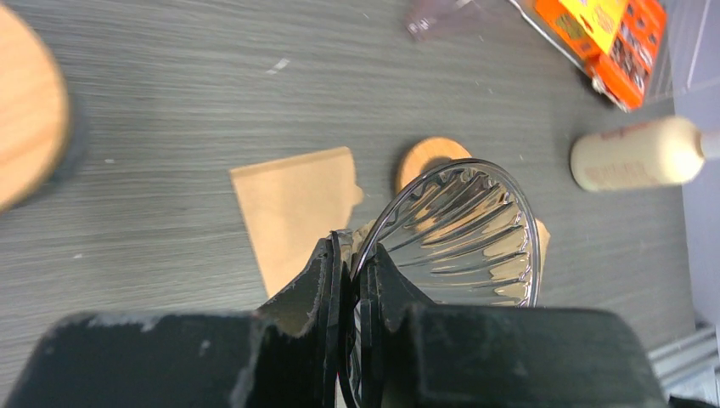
For this image, determine the depth of pixel x=18, y=93. Measure in mm.
173
If I'm looking through this camera, how far away is pixel x=22, y=48 (mm)?
174
Depth-wise, how much farther is pixel x=531, y=182 than pixel x=129, y=87 (mm)?
180
I need the actual distance from pixel x=531, y=182 to pixel x=22, y=48, not the on-screen one. Measure in mm.
481
Of pixel x=54, y=73 and pixel x=137, y=143, which one is farther from the camera?
pixel x=137, y=143
Pixel x=479, y=149 is less than 1000 mm from camera, true?
yes
How distant is pixel x=137, y=143 from pixel x=479, y=149 (mm)?
347
